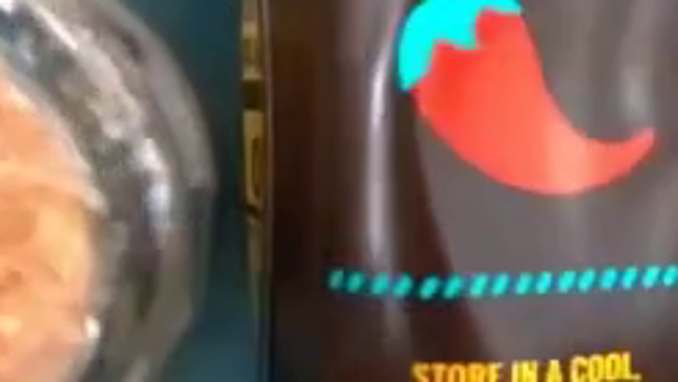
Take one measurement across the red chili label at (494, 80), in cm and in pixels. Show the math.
Actual span: about 1.8 cm
Opposite edges: (421, 3), (596, 188)
Span in pixels = sqrt((596 - 421)^2 + (188 - 3)^2) = 255 px
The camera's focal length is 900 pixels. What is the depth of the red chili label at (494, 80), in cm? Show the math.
Distance = focal length * actual span / span in pixels = 900 * 1.8 / 255 = 6.4 cm
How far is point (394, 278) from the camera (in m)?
0.07
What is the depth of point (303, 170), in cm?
6.7
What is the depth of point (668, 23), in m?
0.07
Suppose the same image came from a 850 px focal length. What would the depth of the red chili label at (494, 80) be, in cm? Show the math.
Distance = focal length * actual span / span in pixels = 850 * 1.8 / 255 = 6.0 cm
